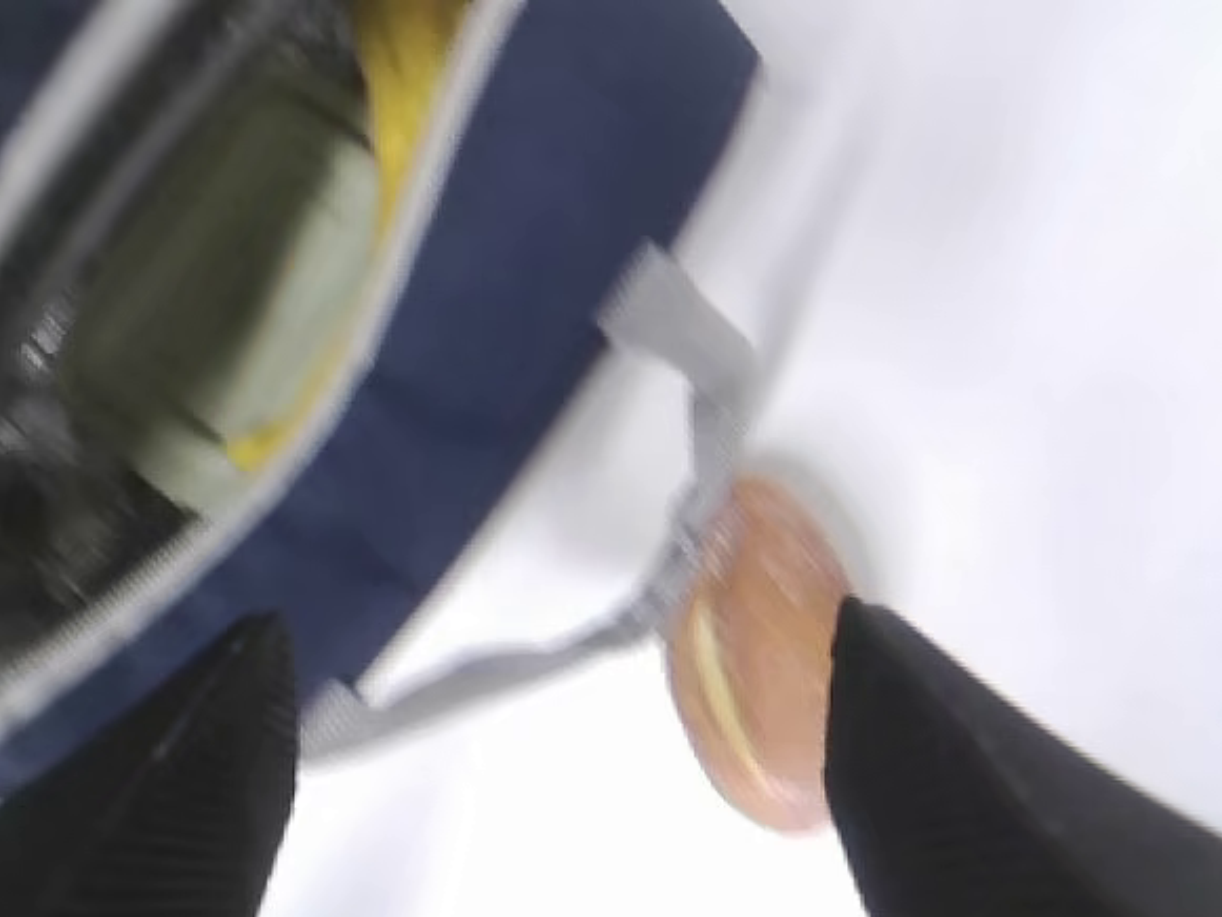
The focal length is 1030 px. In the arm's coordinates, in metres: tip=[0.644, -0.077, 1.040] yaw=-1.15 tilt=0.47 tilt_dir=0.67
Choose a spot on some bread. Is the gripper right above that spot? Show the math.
Bread: pixel (747, 642)
Where the gripper would land: (633, 557)
Error right in the image: about 0.035 m
Error up in the image: about -0.021 m
Image right, in the arm's axes = (cos(yaw), sin(yaw)) = (cos(-1.15), sin(-1.15)) = (0.408, -0.913)
Image up, in the arm's axes = (-sin(yaw), cos(yaw)) = (0.913, 0.408)
Move = error right * image right + error up * image up = 0.035 * (0.408, -0.913) + (-0.021) * (0.913, 0.408) = (-0.005, -0.041) m
New position = tip + move = (0.644, -0.077) + (-0.005, -0.041) = (0.639, -0.118) m
Length of the move = sqrt((-0.005)^2 + (-0.041)^2) = 0.041 m
Lined up (within 0.02 m)? 0.041 >= 0.02, so no
